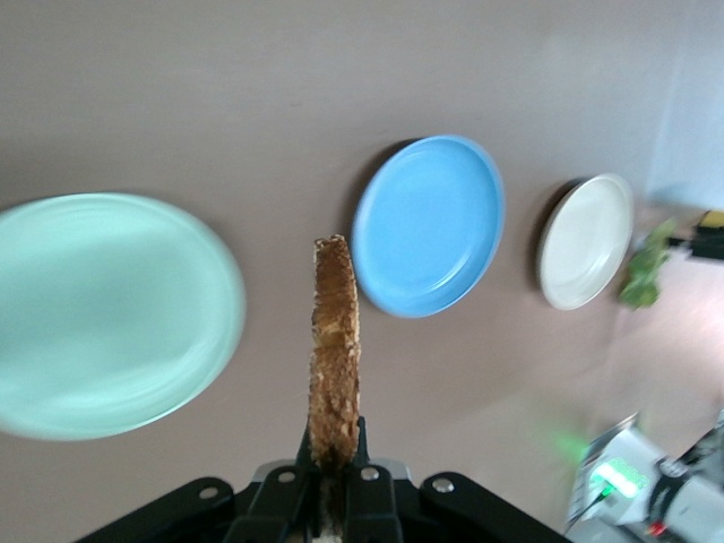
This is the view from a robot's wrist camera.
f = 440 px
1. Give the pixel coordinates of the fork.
I can't find the fork in this picture.
2. Checking: how far is point (224, 490) from my camera right now? Use cm. Roughly is fine.
It's roughly 11 centimetres from the lens.
3. Is a slice visible? True or false?
true
4. From the camera, how far is point (203, 446)? Use cm. Roughly is fine.
Maybe 44 centimetres.
